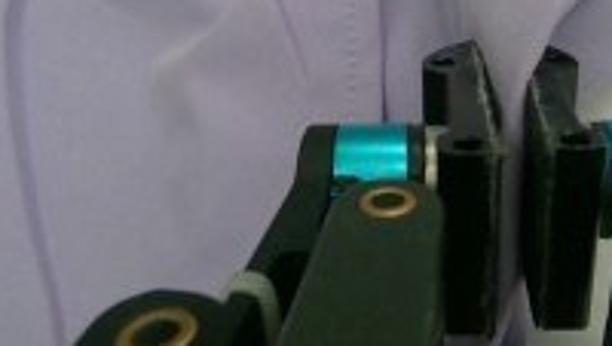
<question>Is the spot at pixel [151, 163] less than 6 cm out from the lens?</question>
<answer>No</answer>
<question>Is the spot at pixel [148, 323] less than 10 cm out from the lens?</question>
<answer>Yes</answer>
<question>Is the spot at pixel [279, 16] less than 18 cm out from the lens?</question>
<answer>Yes</answer>
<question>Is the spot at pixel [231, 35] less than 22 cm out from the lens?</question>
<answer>Yes</answer>
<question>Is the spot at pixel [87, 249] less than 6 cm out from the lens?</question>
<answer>No</answer>
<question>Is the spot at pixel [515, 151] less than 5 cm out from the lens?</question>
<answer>No</answer>
